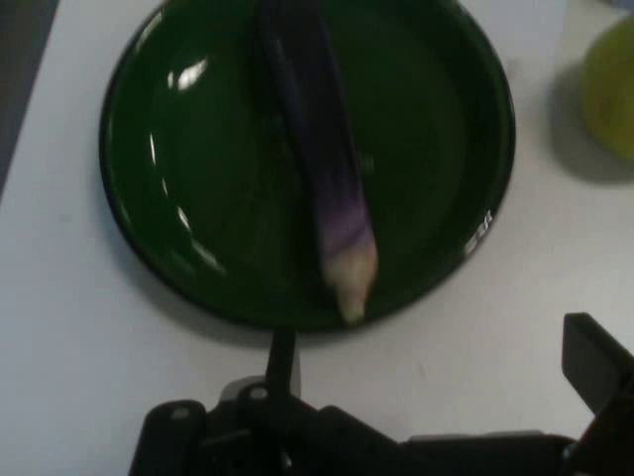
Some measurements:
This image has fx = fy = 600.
- I'm checking: the green plate seen at (188, 199) further than 70 cm from the camera?
a. Yes b. No
- b. No
- In the actual world, pixel (230, 218) is how far from the pear seen at (609, 88)?
a. 21.0 cm b. 9.7 cm
- a. 21.0 cm
- Report the depth value at the pear seen at (609, 88).
a. 30.9 cm b. 142.0 cm c. 66.3 cm
- a. 30.9 cm
- What distance separates the eggplant seen at (322, 169) from the camera?
a. 21.1 cm b. 44.7 cm c. 30.7 cm
- c. 30.7 cm
- Camera distance of pixel (571, 295)?
a. 31.9 cm b. 63.4 cm
- a. 31.9 cm
- How far from the camera would you say pixel (359, 173) is?
a. 17.7 cm b. 31.2 cm c. 10.1 cm d. 54.8 cm
- b. 31.2 cm
- closer one? pixel (23, 390) / pixel (241, 67)
a. pixel (241, 67) b. pixel (23, 390)
- b. pixel (23, 390)
